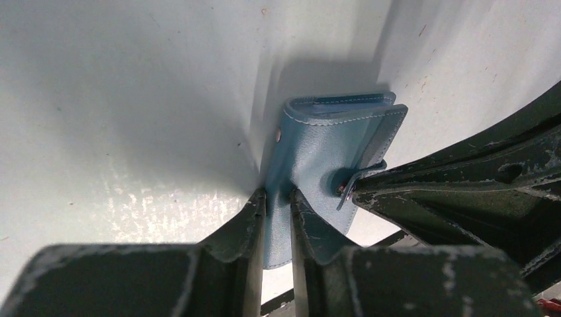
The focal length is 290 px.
**Say the depth of the spot at pixel (105,24). Roughly is fine. Tell me briefly.**
It's 74mm away.

**What's the distance from my viewpoint to the spot at pixel (535,161)? Roughly is fine. Tell me briefly.**
Close to 98mm.

**At what distance from the camera does the spot at pixel (381,197) appear? Roughly is fine. Tell me briefly.**
It's 151mm away.

**Where along the depth axis is the spot at pixel (356,250), counting from the camera? Roughly is fine. Tell me briefly.**
34mm or so.

